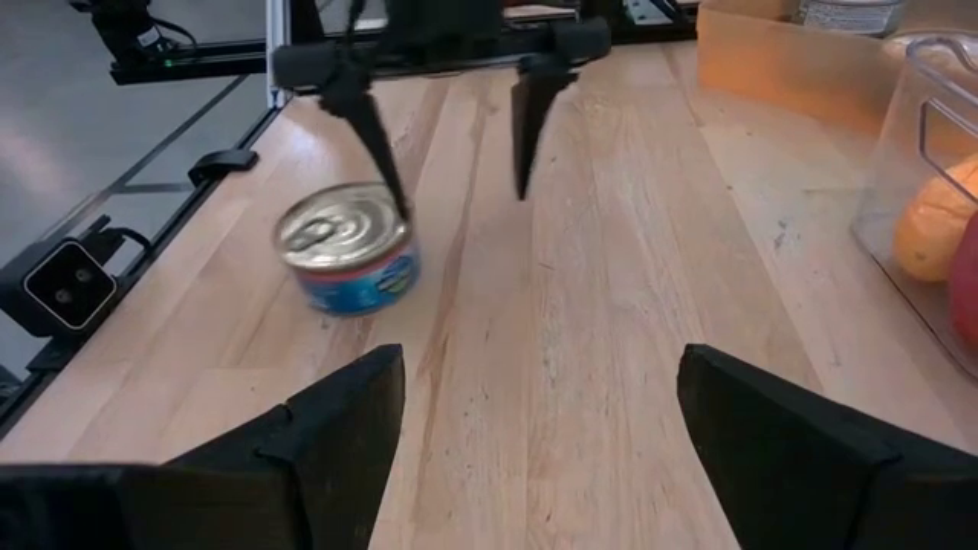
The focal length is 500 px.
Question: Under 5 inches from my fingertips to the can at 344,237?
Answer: No

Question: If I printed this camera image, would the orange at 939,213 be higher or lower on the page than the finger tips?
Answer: The orange at 939,213 is higher in the camera image.

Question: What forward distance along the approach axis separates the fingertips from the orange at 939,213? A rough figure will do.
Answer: Estimated 15 centimeters.

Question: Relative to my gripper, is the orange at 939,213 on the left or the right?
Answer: Right, I think.

